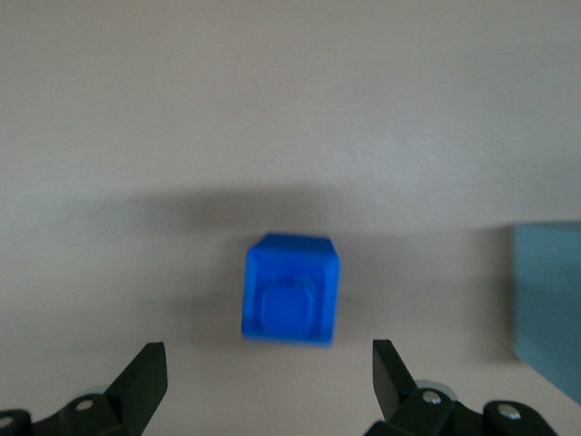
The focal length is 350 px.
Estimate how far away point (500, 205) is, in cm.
22.9
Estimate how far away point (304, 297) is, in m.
0.167
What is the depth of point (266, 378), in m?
0.243
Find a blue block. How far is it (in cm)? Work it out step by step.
Location: (291, 281)
Edges: (244, 283), (337, 291)
Span in the image = √((337 − 244)² + (291 − 283)²) = 93 px
Actual span ≈ 4.5 cm
Distance from the camera = focal length × actual span ÷ span in the image = 350 × 4.5 ÷ 93 = 16.9 cm
